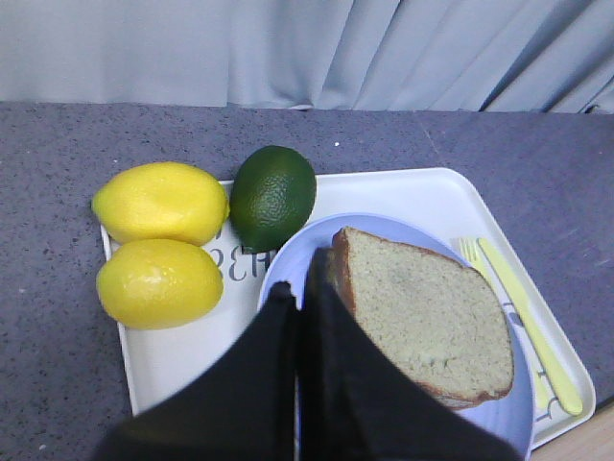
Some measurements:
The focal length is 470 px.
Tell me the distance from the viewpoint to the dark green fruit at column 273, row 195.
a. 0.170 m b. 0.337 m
b.
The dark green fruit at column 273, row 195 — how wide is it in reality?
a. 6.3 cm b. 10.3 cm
a.
